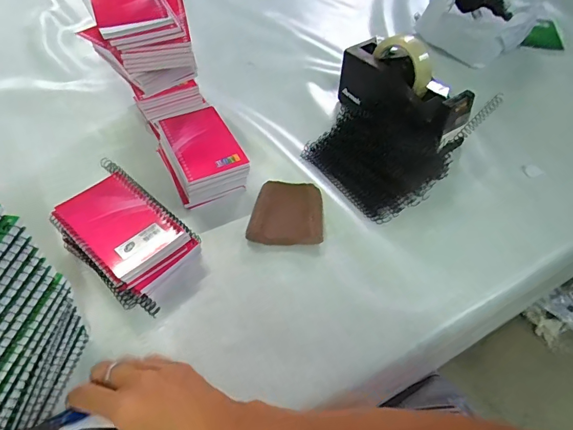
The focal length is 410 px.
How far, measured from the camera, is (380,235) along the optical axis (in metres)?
0.497

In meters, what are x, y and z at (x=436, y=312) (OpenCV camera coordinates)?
(0.162, 0.105, 0.438)

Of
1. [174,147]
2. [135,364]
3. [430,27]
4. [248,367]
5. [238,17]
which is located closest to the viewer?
[135,364]

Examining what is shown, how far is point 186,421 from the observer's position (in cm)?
26.7

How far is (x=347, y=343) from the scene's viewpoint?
0.412m

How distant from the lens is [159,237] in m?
0.428

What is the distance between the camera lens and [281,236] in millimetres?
487

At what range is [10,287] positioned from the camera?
28.0 centimetres

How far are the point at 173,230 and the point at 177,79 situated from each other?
0.740ft

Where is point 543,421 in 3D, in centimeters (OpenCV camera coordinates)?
(81.9, 65.6, 129.2)

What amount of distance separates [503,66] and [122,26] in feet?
2.198

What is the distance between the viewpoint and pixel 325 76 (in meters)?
0.709

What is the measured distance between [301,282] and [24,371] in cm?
26.4

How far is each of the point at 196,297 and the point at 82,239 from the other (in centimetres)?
13.3

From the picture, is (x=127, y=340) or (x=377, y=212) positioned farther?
(x=377, y=212)

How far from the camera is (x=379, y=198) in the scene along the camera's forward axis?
1.700ft

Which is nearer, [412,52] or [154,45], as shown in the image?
[154,45]

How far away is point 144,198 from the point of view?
1.497 feet

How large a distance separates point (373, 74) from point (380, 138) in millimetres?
101

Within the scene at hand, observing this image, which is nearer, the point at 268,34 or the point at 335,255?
the point at 335,255

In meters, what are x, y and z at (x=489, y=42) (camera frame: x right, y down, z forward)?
(0.369, -0.312, 0.735)

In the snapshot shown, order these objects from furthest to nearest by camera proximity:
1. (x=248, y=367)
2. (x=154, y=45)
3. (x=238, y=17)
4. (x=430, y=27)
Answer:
(x=238, y=17), (x=430, y=27), (x=154, y=45), (x=248, y=367)

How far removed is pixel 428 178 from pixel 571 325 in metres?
1.097
